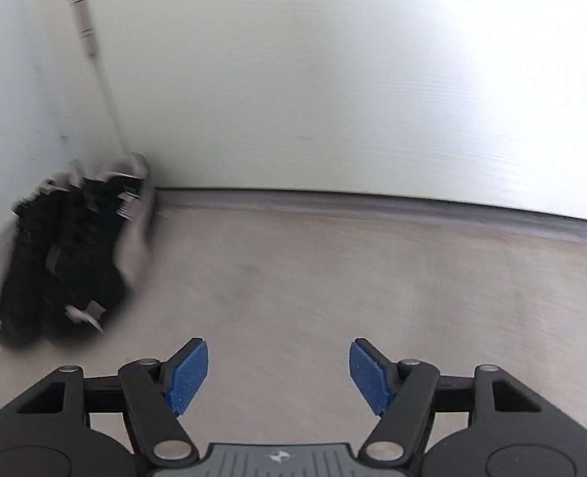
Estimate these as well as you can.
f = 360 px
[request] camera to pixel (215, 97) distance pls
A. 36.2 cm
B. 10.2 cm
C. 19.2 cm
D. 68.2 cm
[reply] A. 36.2 cm
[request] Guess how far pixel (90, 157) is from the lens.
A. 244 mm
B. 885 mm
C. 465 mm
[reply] C. 465 mm
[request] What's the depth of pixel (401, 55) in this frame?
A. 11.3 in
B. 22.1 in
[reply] A. 11.3 in
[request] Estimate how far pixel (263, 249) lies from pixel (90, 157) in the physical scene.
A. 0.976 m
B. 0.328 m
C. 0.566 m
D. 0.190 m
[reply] B. 0.328 m
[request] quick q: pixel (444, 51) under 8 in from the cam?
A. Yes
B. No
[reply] B. No
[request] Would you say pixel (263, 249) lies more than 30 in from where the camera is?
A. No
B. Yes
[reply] A. No
